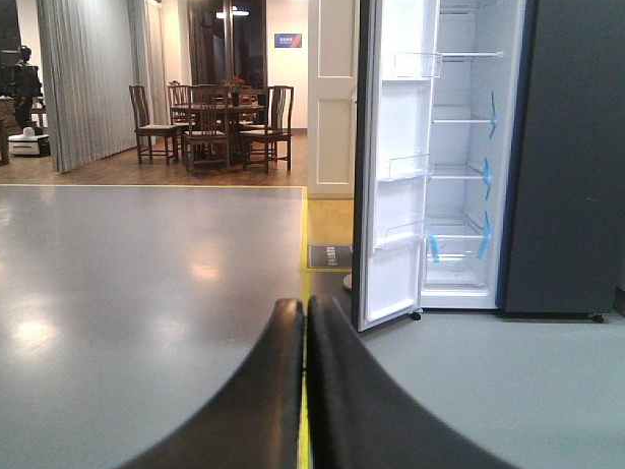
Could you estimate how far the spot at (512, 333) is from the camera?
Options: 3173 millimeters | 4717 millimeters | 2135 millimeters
2135 millimeters
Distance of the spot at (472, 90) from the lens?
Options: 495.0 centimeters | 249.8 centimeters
249.8 centimeters
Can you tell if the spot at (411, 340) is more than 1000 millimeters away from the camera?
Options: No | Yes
Yes
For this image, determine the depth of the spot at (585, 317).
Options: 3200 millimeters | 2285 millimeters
2285 millimeters
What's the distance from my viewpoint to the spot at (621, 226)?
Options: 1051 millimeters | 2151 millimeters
2151 millimeters
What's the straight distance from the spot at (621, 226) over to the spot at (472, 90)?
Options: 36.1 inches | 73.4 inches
36.1 inches
